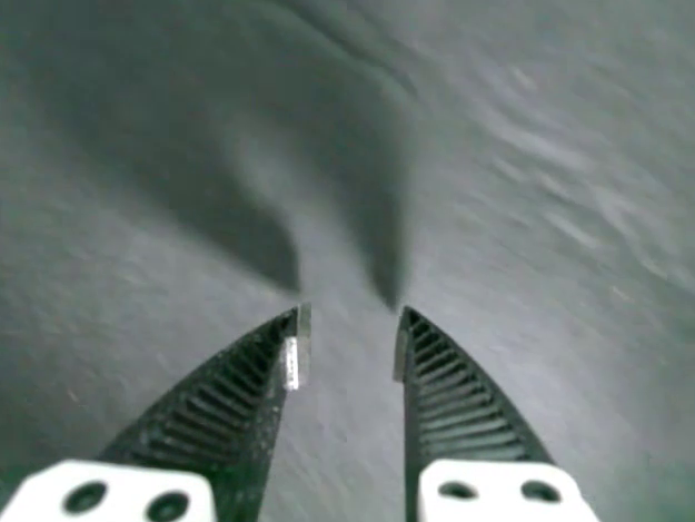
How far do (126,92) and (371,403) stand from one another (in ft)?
0.33

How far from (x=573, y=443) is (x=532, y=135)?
0.301 feet

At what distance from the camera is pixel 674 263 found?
12.4 centimetres

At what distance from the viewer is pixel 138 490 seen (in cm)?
7.0

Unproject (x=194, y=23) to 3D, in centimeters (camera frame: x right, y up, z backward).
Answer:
(-3.1, 4.7, -10.0)

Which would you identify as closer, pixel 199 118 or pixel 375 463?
pixel 199 118

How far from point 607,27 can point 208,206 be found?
92 millimetres

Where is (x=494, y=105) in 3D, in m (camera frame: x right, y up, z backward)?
(0.031, 0.033, -0.108)

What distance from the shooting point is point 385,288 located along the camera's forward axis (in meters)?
0.13

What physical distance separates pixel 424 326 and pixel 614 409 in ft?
0.22

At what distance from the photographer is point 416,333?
0.12 metres

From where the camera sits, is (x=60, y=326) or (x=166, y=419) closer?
(x=166, y=419)

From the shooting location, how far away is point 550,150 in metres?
0.11

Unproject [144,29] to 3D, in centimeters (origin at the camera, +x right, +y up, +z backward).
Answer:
(-4.1, 4.6, -10.1)

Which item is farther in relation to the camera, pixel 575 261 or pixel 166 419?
pixel 575 261

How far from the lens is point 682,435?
0.485 feet

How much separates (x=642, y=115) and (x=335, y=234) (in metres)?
0.07

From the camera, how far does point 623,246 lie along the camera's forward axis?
0.12m

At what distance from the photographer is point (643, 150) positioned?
0.11 metres

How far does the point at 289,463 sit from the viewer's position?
15.2 cm
